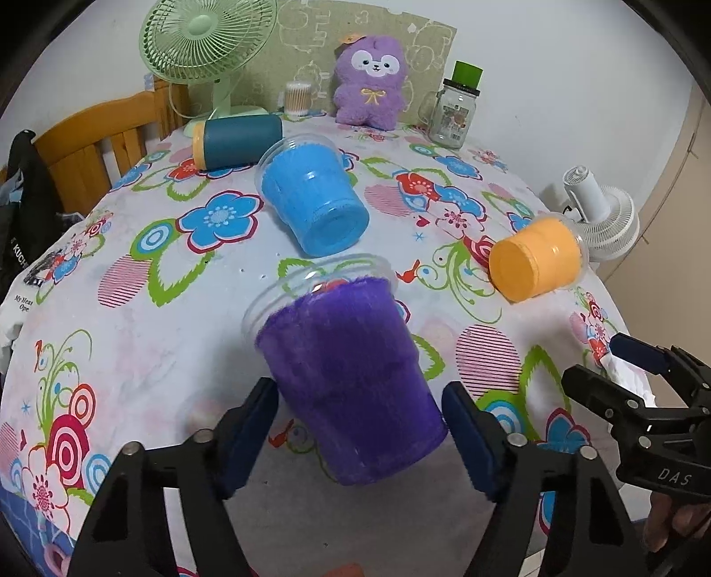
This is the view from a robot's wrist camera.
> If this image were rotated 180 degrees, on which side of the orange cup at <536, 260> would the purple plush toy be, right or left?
Right
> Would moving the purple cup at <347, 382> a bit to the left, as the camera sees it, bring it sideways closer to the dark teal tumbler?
Yes
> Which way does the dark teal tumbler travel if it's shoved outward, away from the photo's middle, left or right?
Left
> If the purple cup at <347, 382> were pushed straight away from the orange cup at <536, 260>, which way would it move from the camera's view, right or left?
Left
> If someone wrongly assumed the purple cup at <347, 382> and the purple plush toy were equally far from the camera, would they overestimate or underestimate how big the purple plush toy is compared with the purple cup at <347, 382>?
Underestimate
